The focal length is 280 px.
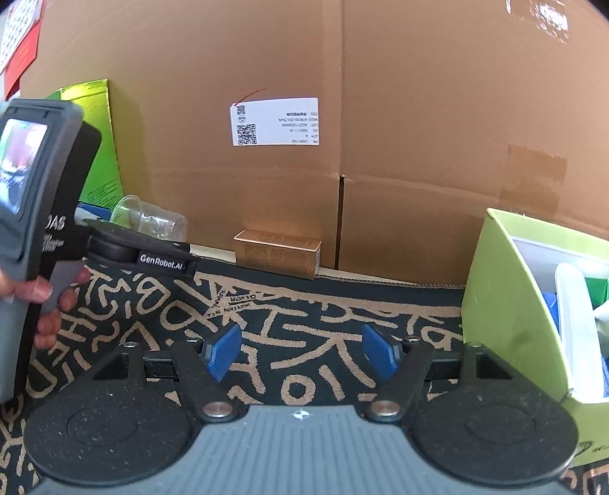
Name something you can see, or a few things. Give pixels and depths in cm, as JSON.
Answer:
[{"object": "light green bin", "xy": [506, 305], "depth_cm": 12.4}]

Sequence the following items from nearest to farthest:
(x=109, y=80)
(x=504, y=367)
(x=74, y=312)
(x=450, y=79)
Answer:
(x=504, y=367)
(x=450, y=79)
(x=74, y=312)
(x=109, y=80)

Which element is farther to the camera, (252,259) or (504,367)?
(252,259)

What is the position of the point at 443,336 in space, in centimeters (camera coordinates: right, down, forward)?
(10.6, 6.1, 18.9)

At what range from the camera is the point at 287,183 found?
0.247 metres

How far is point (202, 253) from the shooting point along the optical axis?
292 mm

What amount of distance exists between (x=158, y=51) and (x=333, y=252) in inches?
10.95

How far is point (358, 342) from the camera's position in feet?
0.615

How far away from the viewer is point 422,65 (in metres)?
0.166

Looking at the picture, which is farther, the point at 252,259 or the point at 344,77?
the point at 252,259

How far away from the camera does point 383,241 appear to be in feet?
0.822

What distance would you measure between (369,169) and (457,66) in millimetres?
118

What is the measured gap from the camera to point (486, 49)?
140 millimetres

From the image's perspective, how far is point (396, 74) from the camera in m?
0.176

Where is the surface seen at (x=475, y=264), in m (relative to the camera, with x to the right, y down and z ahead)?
(0.134, 0.007, 0.192)

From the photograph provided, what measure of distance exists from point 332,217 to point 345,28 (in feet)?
0.547

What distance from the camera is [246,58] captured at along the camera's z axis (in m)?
0.195

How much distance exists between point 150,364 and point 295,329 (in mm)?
130
